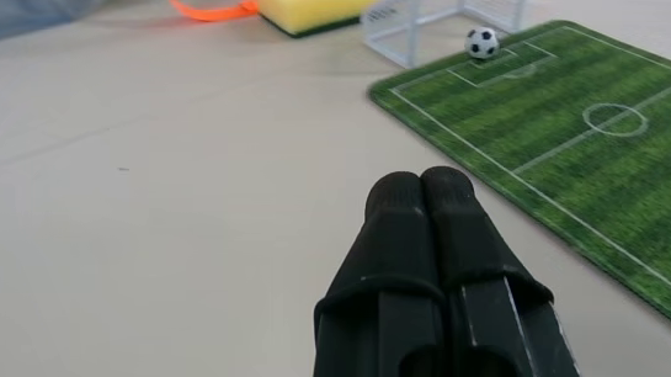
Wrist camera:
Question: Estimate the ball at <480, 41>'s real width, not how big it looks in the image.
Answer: 22 mm

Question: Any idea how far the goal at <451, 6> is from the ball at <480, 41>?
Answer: 84 mm

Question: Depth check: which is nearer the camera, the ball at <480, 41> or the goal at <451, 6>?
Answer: the ball

